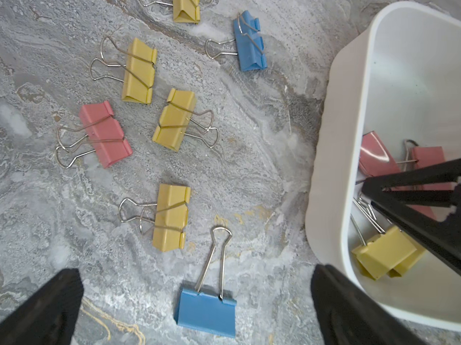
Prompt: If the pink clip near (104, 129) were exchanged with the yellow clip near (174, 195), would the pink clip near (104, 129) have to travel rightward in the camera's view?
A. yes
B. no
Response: A. yes

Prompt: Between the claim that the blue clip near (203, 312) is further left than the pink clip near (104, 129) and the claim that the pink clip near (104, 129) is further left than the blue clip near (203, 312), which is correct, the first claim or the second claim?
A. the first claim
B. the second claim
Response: B. the second claim

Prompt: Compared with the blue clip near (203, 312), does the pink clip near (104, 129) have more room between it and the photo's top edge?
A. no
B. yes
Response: A. no

